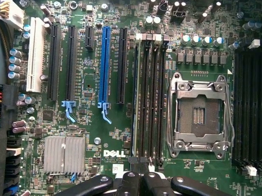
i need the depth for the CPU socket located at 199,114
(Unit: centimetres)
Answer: Roughly 20 cm
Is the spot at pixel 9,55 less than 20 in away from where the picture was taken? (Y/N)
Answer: Y
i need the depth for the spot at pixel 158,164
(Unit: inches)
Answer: Roughly 7 in
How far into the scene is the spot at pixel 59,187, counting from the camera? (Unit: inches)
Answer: Roughly 8 in
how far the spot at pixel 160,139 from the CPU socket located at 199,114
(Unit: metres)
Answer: Roughly 0.06 m
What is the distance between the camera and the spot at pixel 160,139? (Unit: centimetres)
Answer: Roughly 19 cm
